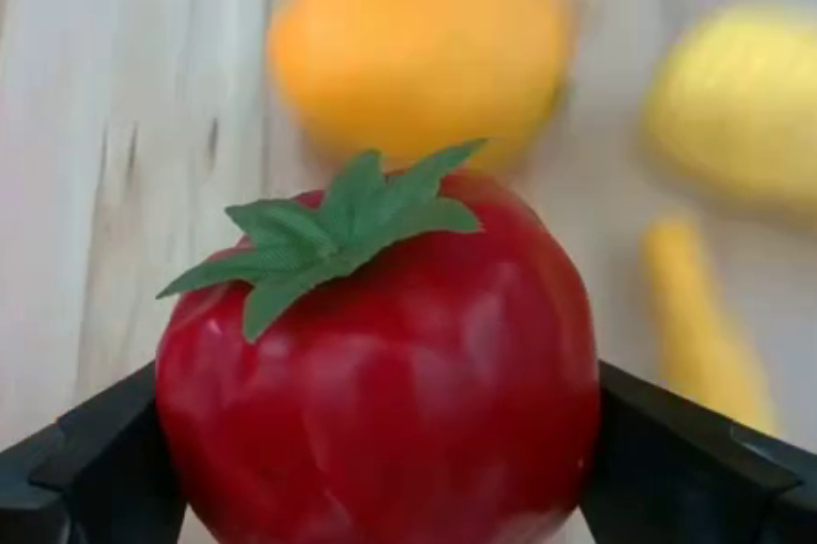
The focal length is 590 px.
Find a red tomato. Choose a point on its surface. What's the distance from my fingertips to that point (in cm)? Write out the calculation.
Where the fingertips would meet: pixel (377, 379), depth ≈ 11.0 cm
Red tomato: pixel (375, 389), depth ≈ 6.6 cm
Forward = object depth - fingertip depth = 6.6 - 11.0 = -4.4 cm
Right of the fingertips ≈ -0.4 cm
Down from the fingertips ≈ -0.6 cm
Total distance = √(forward² + right² + down²) = √((-4.4)² + (-0.4)² + (-0.6)²) = 4.5 cm
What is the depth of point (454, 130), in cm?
13.3
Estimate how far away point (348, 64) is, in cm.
13.2
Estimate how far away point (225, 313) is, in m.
0.074
